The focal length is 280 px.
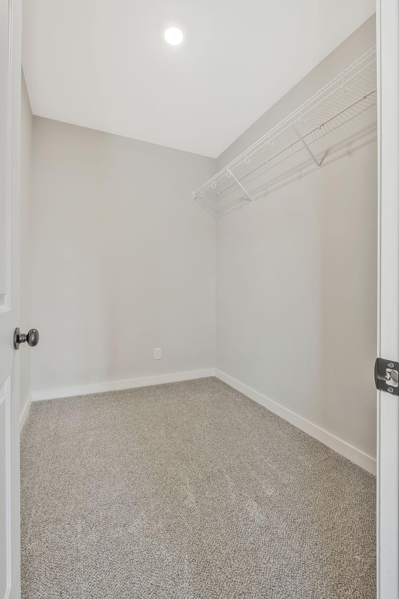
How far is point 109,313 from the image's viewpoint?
2.75m

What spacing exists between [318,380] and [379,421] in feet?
4.14

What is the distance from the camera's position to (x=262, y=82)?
2037 mm

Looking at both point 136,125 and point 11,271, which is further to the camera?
point 136,125

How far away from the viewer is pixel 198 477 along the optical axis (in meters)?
1.51

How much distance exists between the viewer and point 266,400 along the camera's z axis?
2365mm

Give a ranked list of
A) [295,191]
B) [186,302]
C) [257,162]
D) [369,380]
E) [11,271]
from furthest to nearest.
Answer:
[186,302]
[257,162]
[295,191]
[369,380]
[11,271]

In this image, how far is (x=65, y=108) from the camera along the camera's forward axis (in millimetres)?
2320

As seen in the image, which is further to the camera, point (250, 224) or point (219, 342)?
point (219, 342)

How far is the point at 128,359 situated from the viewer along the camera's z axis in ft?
9.30

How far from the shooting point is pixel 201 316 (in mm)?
3168

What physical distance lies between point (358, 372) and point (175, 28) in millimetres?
2249

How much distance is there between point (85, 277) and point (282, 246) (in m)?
1.81

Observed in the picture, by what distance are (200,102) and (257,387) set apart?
2455 mm

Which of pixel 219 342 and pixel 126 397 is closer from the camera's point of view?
pixel 126 397

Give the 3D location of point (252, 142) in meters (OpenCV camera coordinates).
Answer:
(0.49, -1.43, 2.54)

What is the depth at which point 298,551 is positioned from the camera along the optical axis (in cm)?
107

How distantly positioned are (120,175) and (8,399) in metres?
2.52

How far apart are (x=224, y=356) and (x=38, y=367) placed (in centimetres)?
180

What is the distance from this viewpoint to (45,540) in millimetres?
1108

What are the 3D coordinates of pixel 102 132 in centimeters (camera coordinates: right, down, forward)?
(-93, -161, 268)

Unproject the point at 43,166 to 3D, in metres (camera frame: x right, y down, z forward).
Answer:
(-1.39, -1.18, 2.48)

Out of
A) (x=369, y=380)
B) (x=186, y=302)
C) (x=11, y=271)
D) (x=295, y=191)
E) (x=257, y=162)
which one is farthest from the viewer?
(x=186, y=302)
